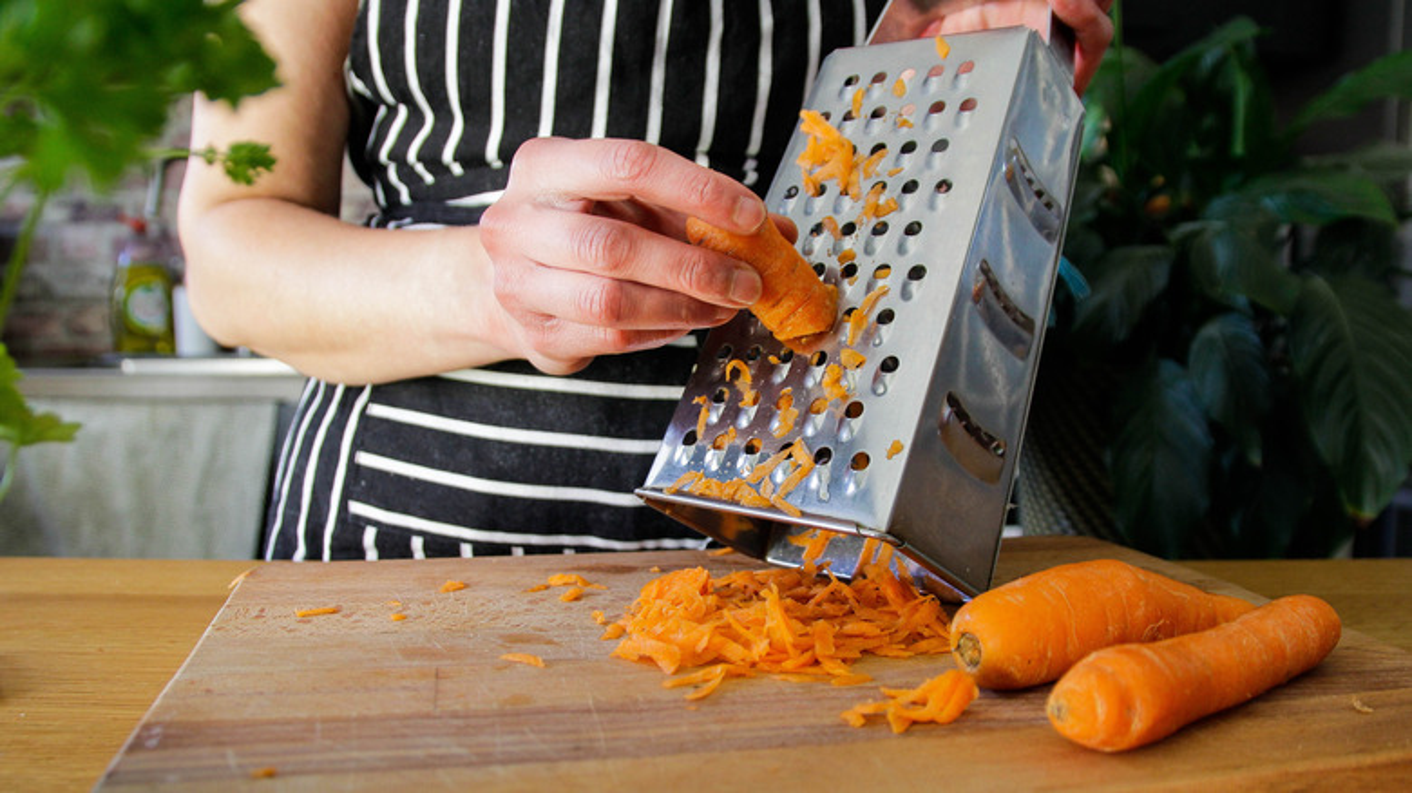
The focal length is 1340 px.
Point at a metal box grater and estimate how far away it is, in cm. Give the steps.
Location: (915, 332)
Edge pixels: (795, 565), (1012, 28)
Size in pixels = √((1012 − 795)² + (565 − 28)²) = 579 px
True size ≈ 21.8 cm
Depth = focal length × true size / size in pixels = 1340 × 21.8 / 579 = 50.5 cm
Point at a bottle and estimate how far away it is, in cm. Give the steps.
Location: (142, 294)
Edge pixels: (140, 218), (143, 353)
Size in pixels = √((143 − 140)² + (353 − 218)²) = 135 px
True size ≈ 15.4 cm
Depth = focal length × true size / size in pixels = 1340 × 15.4 / 135 = 152.9 cm
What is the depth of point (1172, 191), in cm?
94.8
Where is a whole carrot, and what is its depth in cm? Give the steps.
Location: (1074, 618)
Edge pixels: (951, 640), (1248, 603)
Size in pixels = √((1248 − 951)² + (640 − 603)²) = 299 px
True size ≈ 10.2 cm
Depth = focal length × true size / size in pixels = 1340 × 10.2 / 299 = 45.7 cm
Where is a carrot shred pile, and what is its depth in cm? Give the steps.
Location: (779, 623)
Edge pixels: (612, 623), (945, 620)
Size in pixels = √((945 − 612)² + (623 − 620)²) = 333 px
True size ≈ 11.8 cm
Depth = focal length × true size / size in pixels = 1340 × 11.8 / 333 = 47.5 cm
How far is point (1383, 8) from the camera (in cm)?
135.7
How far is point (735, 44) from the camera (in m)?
0.630
